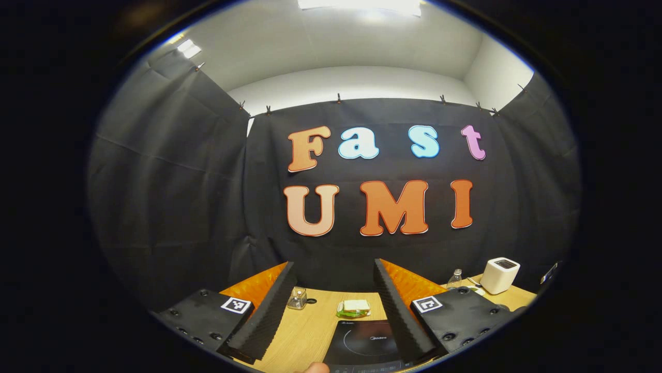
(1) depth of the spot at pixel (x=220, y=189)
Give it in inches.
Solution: 28 in
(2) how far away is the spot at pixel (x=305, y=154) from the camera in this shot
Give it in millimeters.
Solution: 918 mm
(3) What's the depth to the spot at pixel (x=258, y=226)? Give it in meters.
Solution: 0.90 m
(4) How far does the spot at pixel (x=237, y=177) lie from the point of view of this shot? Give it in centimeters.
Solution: 88 cm
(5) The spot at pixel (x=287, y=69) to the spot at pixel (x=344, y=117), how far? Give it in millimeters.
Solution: 1663 mm
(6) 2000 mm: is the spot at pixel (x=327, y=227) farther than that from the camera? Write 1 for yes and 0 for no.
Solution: 0
